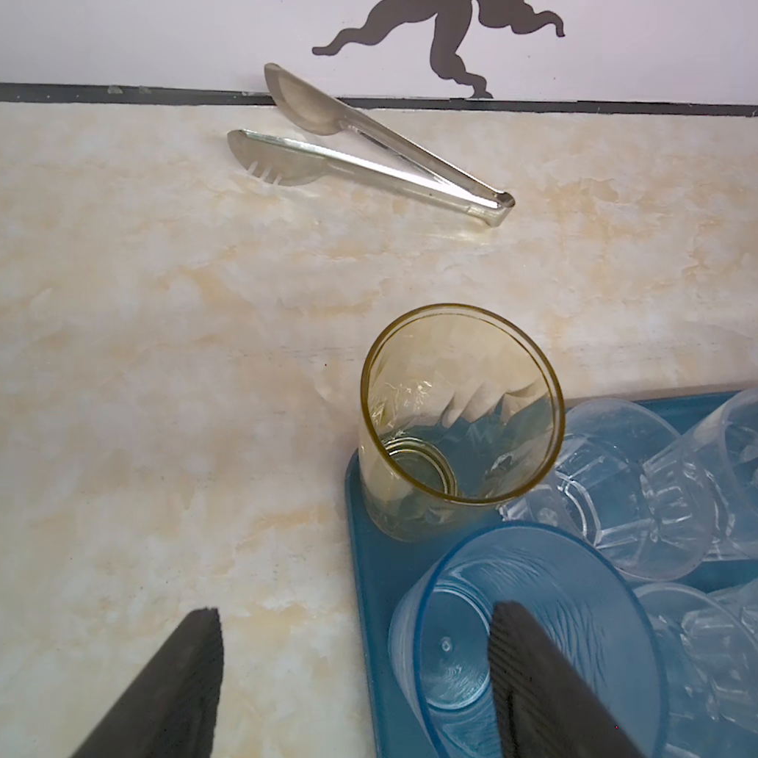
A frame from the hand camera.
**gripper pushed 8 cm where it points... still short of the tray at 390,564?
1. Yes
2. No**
1

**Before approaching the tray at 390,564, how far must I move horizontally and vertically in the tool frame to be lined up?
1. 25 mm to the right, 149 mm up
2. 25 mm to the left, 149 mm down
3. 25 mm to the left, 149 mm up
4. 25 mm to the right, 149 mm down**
4

